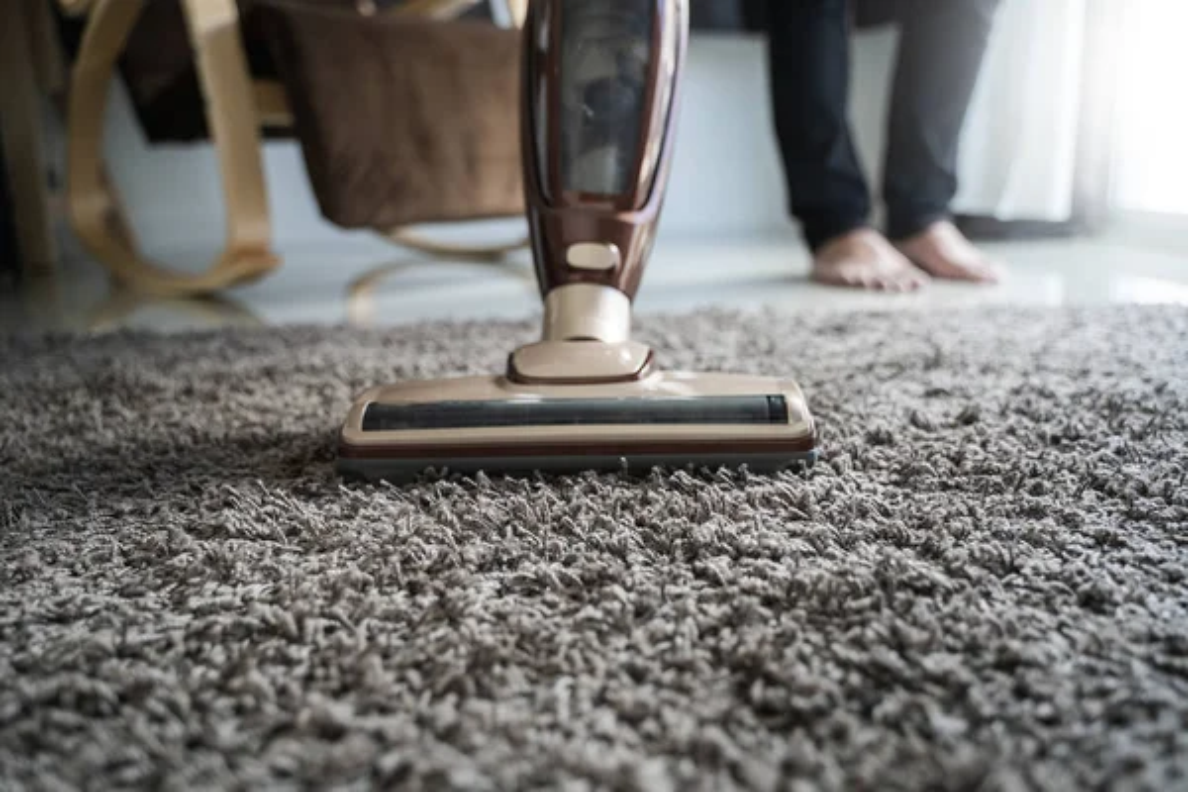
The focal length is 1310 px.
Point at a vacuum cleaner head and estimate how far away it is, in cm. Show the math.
Location: (577, 424)
Endpoints: (343, 432), (810, 420)
Size in the image = √((810 - 343)² + (432 - 420)²) = 467 px
Real size ≈ 24.6 cm
Distance = focal length · real size / size in the image = 1310 · 24.6 / 467 = 69.0 cm
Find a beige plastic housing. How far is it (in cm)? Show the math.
Location: (577, 436)
Endpoints: (343, 428), (810, 416)
Size in the image = √((810 - 343)² + (428 - 416)²) = 467 px
Real size ≈ 24.4 cm
Distance = focal length · real size / size in the image = 1310 · 24.4 / 467 = 68.4 cm
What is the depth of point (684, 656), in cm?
51.6
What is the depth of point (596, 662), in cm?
51.5
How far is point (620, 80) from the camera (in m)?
0.806
